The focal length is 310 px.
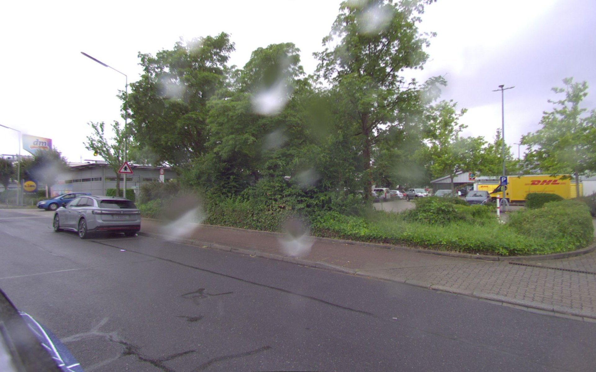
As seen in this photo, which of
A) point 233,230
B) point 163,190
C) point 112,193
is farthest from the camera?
point 112,193

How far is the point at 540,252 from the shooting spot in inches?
261

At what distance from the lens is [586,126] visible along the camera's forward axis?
761 inches

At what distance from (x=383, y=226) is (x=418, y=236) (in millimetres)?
1427

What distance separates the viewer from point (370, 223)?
981cm

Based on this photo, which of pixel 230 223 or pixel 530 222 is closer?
pixel 530 222

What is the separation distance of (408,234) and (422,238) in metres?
0.37

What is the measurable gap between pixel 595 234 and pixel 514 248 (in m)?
2.42

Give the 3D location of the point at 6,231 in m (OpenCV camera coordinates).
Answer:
(-11.91, 1.88, 12.85)

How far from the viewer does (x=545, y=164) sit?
20.6 metres

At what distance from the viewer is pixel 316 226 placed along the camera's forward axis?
9.82m

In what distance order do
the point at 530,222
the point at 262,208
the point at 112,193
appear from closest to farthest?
the point at 530,222, the point at 262,208, the point at 112,193

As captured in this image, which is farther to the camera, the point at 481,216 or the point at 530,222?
the point at 481,216

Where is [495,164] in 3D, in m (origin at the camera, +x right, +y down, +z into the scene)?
(14.57, -1.42, 22.33)

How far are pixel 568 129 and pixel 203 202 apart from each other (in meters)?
23.4

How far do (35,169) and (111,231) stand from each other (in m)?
33.4

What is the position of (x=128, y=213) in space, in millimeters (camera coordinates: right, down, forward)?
(-6073, 1007, 11372)

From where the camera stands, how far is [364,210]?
415 inches

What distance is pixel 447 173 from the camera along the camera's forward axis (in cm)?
2391

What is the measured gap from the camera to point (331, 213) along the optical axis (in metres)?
9.93

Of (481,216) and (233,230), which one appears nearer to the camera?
(481,216)

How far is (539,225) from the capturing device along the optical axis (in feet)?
24.2

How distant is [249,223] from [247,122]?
423 centimetres
